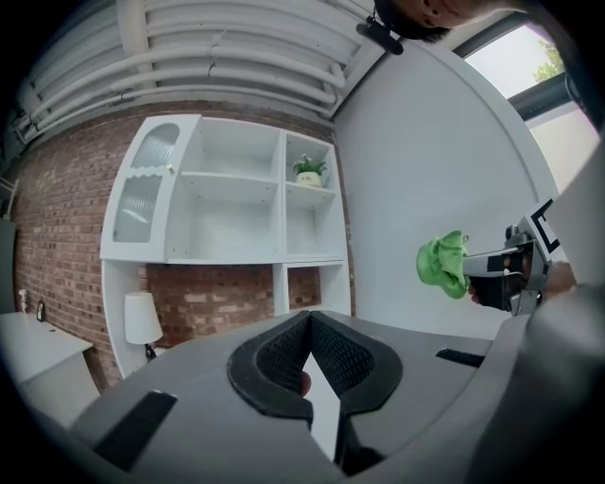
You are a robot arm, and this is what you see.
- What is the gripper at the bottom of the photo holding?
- The gripper at the bottom doesn't appear to be holding anything.
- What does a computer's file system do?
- It organizes how files are named, stored and found on a storage drive.
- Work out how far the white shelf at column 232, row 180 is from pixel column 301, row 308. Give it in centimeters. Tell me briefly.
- ~76.8 cm
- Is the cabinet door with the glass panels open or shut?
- The glass-paneled door looks open, swung out to the left.
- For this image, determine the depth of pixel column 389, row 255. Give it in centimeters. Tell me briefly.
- It's about 78.3 cm away.
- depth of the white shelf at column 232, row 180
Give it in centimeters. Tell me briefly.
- 50.3 cm, roughly.
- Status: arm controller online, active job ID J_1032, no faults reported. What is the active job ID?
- J_1032
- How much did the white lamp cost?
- The photo can't tell me that.
